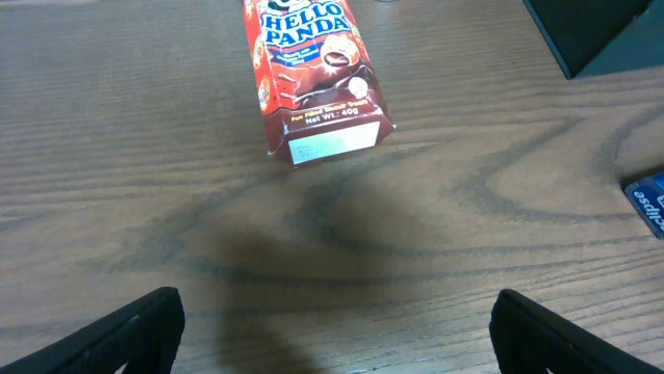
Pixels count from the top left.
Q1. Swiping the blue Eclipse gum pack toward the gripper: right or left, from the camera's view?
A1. Left.

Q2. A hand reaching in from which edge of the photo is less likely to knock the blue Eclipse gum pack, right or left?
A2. Left.

